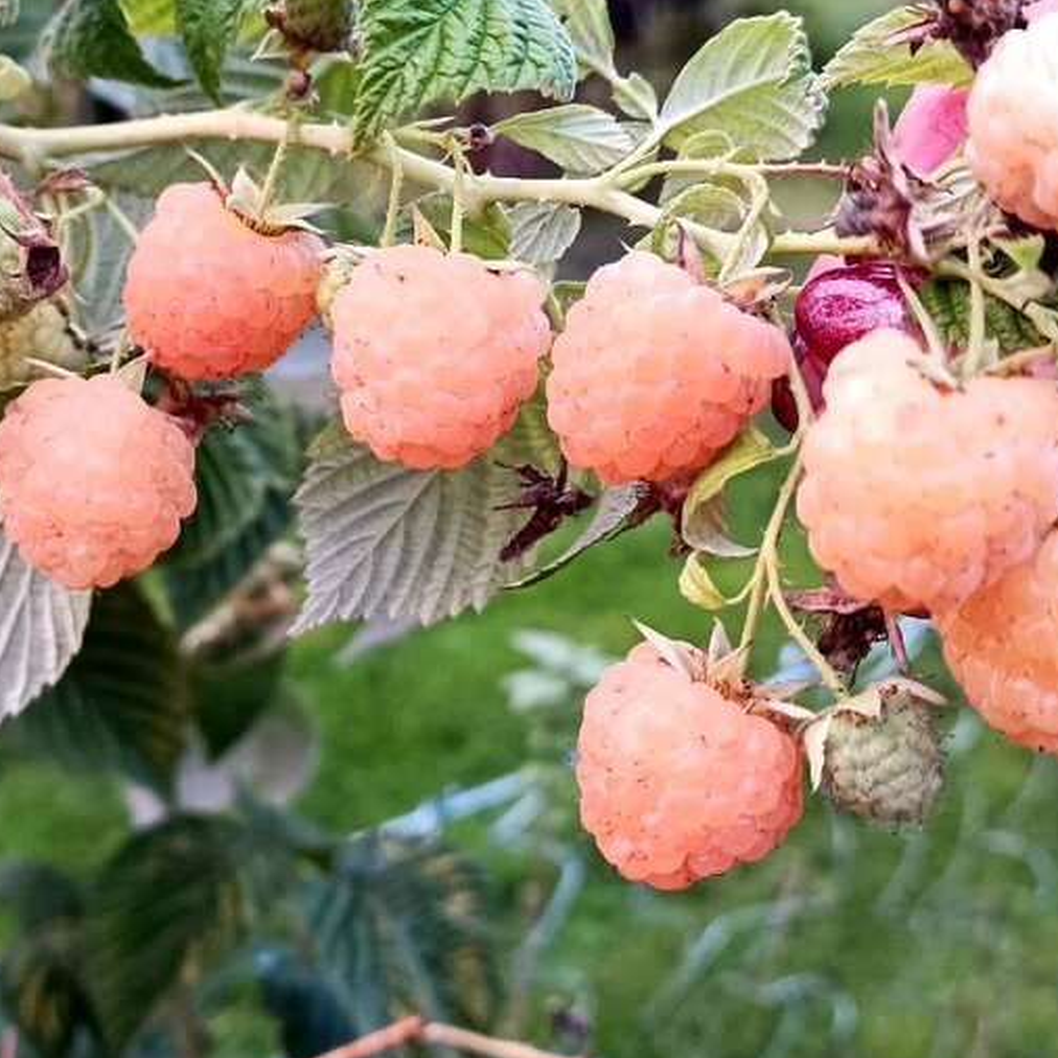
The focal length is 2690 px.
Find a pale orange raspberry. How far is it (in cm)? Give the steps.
Pixel: (680, 770)
Endpoints: (617, 663), (739, 864)
Size in the image = sqrt((739 - 617)^2 + (864 - 663)^2) = 235 px
True size: about 1.8 cm
Depth = focal length * true size / size in the image = 2690 * 1.8 / 235 = 20.6 cm
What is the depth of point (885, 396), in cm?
19.4
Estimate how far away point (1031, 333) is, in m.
0.20
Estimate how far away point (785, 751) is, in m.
0.21
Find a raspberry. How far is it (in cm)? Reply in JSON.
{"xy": [931, 475], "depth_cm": 19.1}
